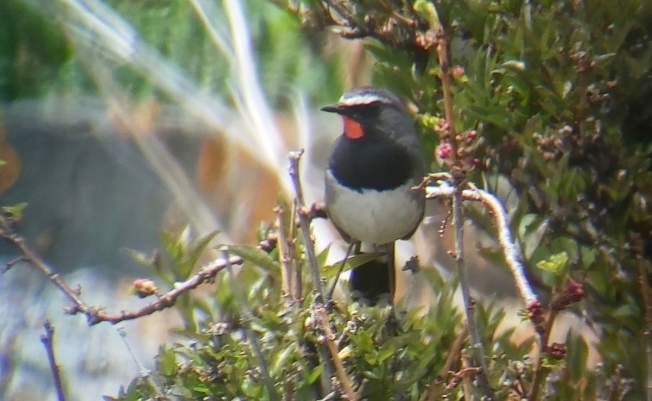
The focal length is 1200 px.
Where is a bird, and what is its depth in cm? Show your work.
Pixel: (374, 184)
Edge pixels: (374, 87), (375, 303)
Apparent span = √((375 - 374)² + (303 - 87)²) = 216 px
True span ≈ 14.9 cm
Distance = focal length · true span / apparent span = 1200 · 14.9 / 216 = 82.8 cm
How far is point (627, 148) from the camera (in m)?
0.748
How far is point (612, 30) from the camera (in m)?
0.728
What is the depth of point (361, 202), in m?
0.819
